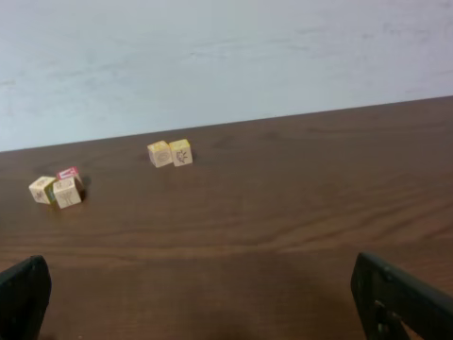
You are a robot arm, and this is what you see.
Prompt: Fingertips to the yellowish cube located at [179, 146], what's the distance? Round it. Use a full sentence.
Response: The yellowish cube located at [179, 146] sits 0.38m from the gripper's fingertips.

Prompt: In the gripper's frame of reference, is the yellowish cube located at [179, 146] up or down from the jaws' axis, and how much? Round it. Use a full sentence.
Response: The TCP, moving up or down in the gripper's own frame to center on the yellowish cube located at [179, 146], needs to go 0.09m down.

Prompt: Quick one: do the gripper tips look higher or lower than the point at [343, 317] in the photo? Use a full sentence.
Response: The gripper tips are higher in the photo.

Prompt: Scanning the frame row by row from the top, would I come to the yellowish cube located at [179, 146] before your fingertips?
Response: Yes.

